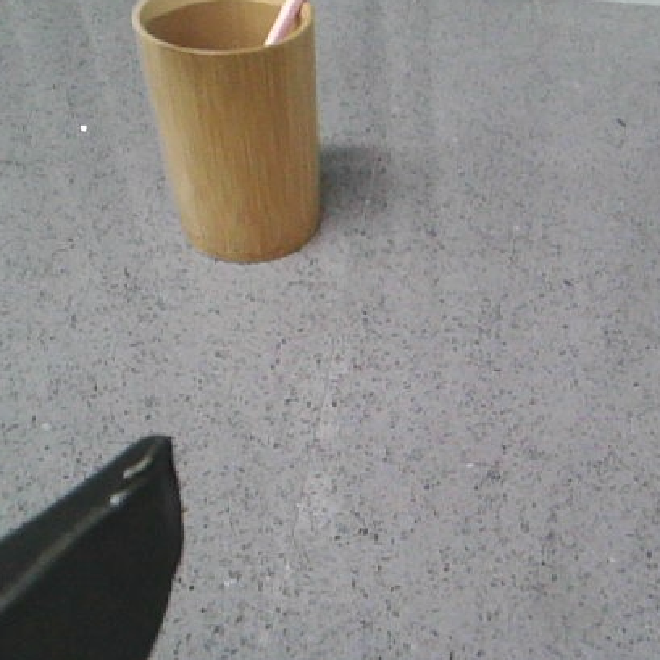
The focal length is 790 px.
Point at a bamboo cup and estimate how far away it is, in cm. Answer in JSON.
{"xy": [233, 97], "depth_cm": 36.2}
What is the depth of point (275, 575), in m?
0.316
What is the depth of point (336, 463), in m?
0.353
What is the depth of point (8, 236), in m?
0.442
